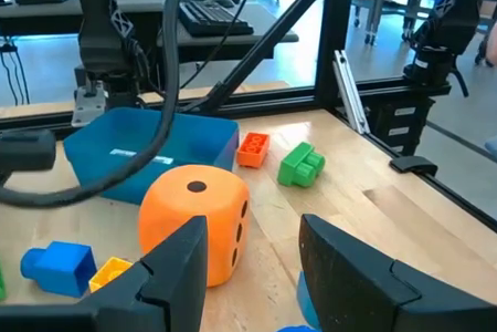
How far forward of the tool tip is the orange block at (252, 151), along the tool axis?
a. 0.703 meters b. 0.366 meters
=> b. 0.366 meters
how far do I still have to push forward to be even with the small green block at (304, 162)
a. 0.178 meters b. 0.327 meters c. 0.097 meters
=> b. 0.327 meters
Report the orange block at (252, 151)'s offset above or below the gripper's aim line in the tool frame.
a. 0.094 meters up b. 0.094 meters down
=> b. 0.094 meters down
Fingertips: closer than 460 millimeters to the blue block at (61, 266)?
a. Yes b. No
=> a. Yes
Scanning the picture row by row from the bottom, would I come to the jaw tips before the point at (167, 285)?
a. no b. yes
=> a. no
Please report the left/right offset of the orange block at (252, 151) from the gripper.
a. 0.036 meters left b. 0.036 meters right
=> b. 0.036 meters right
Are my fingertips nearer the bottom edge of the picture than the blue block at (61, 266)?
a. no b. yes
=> a. no
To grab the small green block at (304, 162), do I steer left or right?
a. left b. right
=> b. right
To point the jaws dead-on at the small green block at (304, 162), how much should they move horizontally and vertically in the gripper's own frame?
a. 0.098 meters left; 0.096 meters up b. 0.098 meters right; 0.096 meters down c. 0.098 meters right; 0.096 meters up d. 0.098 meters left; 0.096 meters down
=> b. 0.098 meters right; 0.096 meters down
